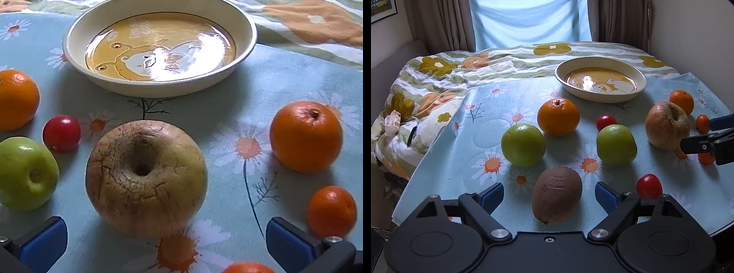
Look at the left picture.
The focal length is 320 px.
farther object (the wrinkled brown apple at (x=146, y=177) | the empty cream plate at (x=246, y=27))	empty cream plate
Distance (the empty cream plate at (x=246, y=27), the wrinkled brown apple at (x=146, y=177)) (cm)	22.6
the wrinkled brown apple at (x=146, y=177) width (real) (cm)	7.1
